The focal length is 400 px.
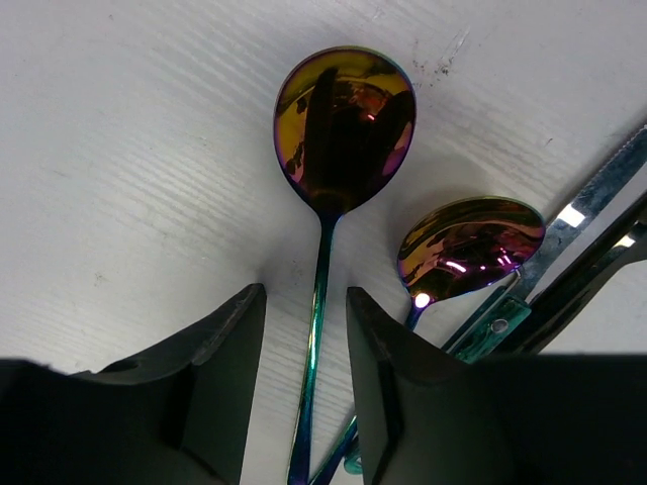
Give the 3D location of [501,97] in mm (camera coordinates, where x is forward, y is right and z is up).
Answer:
(116, 54, 45)

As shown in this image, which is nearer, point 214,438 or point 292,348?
point 214,438

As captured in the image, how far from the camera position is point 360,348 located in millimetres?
101

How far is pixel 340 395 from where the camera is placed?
0.17m

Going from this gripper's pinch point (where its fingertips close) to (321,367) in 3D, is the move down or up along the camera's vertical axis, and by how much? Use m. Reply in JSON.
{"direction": "down", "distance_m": 0.033}

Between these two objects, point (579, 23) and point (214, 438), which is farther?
point (579, 23)

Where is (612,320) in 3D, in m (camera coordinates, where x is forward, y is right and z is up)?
(0.152, 0.114, -0.028)

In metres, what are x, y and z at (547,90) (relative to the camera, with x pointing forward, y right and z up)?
(0.115, 0.067, 0.047)

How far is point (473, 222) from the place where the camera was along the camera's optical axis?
10.9cm

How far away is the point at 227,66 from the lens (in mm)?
114

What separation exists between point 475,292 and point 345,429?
0.293ft

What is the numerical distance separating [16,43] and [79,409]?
0.12m

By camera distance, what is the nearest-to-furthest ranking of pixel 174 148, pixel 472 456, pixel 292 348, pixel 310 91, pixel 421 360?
pixel 472 456
pixel 421 360
pixel 310 91
pixel 174 148
pixel 292 348

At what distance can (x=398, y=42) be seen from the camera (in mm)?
110

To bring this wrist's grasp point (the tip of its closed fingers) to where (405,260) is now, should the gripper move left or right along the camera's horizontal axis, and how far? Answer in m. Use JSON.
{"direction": "right", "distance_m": 0.033}

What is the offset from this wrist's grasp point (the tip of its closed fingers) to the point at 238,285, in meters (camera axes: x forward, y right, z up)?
(-0.002, -0.025, 0.003)

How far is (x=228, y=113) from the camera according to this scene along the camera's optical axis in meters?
0.12

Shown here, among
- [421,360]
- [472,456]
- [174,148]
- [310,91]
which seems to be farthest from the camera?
[174,148]

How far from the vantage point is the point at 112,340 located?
0.528 ft

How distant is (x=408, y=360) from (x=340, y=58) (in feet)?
0.23

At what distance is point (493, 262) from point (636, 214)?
2.35 inches

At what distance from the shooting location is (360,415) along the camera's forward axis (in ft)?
0.34

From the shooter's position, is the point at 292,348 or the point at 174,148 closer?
the point at 174,148

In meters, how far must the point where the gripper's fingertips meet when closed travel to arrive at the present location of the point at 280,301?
0.01

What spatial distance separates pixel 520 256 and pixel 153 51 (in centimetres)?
12.0

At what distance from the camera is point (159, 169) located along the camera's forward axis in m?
0.13

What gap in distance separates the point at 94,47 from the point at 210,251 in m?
0.07
